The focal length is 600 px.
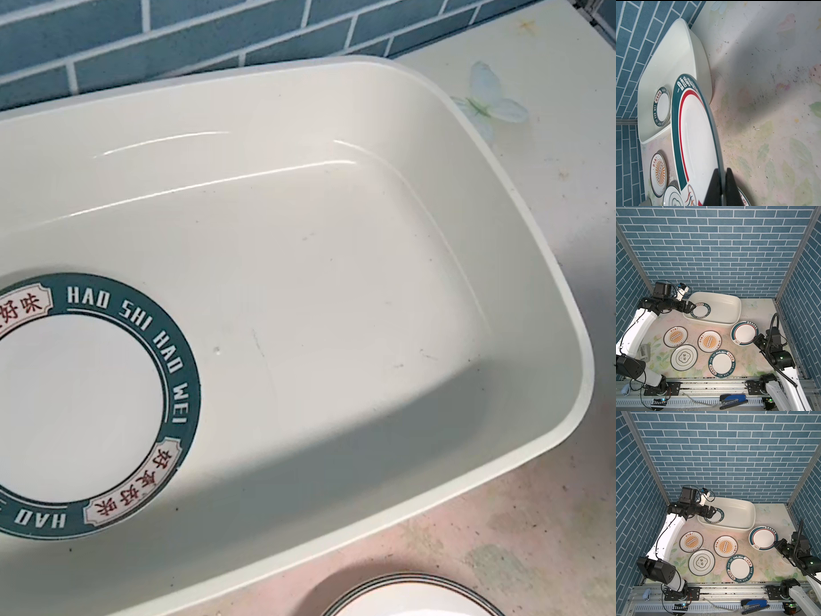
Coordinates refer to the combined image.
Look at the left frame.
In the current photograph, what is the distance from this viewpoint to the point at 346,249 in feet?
1.700

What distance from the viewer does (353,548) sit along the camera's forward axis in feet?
1.351

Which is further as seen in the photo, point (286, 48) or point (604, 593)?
point (286, 48)

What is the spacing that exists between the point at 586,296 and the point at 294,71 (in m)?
0.317

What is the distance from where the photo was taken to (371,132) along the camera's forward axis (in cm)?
53.6

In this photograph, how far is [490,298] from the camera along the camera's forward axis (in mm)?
486

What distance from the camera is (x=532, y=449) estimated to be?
381 millimetres

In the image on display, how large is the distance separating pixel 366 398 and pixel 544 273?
0.497 feet

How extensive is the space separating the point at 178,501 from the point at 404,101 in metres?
0.343

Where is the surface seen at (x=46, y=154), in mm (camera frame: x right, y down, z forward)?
(-193, -102, 442)

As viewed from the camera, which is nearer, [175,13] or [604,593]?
[604,593]

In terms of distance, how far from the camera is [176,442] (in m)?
0.404

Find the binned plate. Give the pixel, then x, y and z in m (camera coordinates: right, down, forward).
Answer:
[62,406], at (-0.174, 0.066, 0.406)

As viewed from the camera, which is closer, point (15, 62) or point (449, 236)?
point (15, 62)

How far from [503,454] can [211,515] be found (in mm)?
197

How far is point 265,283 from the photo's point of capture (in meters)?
0.488

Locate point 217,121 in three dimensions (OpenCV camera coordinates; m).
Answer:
(-0.074, -0.135, 0.491)

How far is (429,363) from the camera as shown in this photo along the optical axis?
0.488 meters
